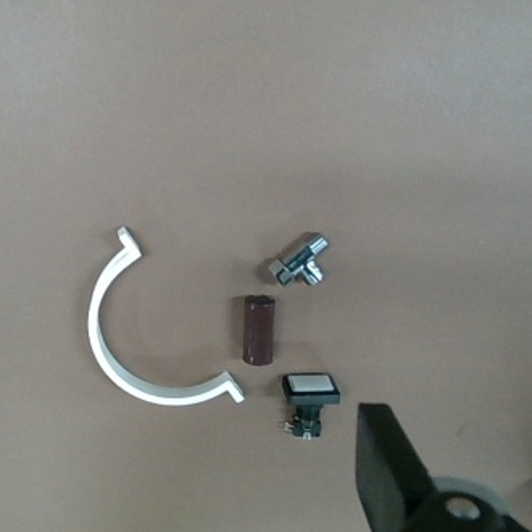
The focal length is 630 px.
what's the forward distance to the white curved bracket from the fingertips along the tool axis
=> 0.413 m
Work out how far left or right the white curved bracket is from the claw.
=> Left 0.037 m
